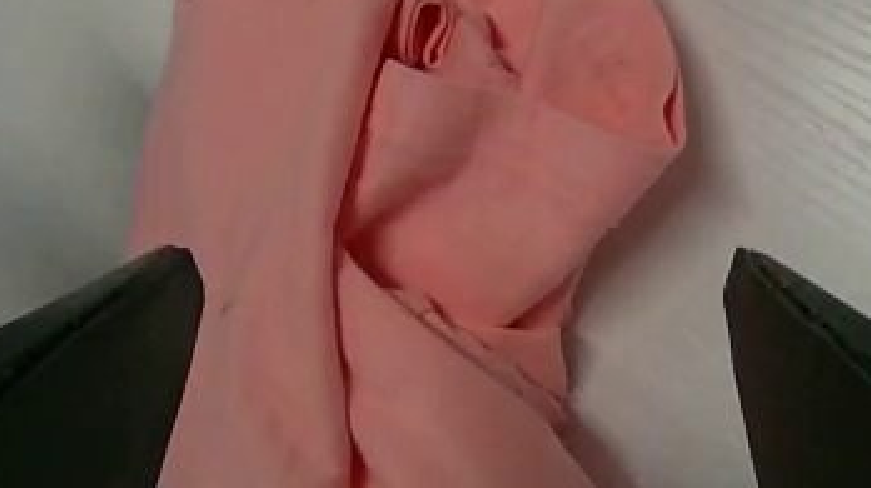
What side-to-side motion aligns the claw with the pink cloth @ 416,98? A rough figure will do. Left 2 centimeters.
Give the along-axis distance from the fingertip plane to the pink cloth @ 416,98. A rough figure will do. 11 centimeters.
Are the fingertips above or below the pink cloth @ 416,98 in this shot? Below.
